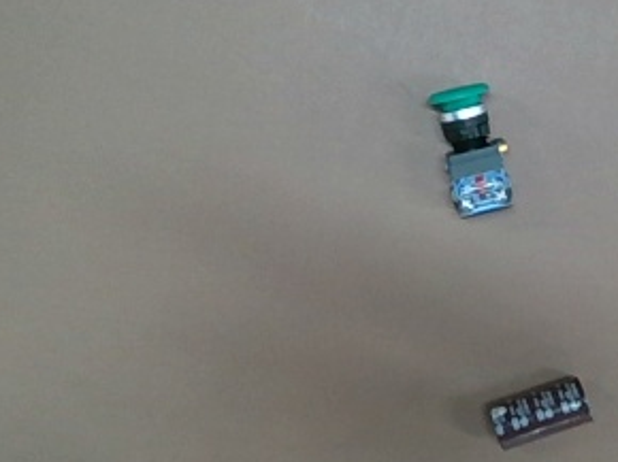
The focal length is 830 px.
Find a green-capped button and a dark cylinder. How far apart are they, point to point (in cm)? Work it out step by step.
Green-capped button: pixel (467, 143), depth: about 50.6 cm
Dark cylinder: pixel (540, 409), depth: about 52.3 cm
Offset in the image plane: about 17.4 cm
Depth offset = 52.3 - 50.6 = 1.7 cm
Distance = sqrt(offset in the image plane^2 + depth offset^2) = sqrt(17.4^2 + 1.7^2) = 17.5 cm
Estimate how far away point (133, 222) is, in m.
0.539
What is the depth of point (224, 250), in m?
0.539
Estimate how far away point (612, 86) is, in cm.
52.3
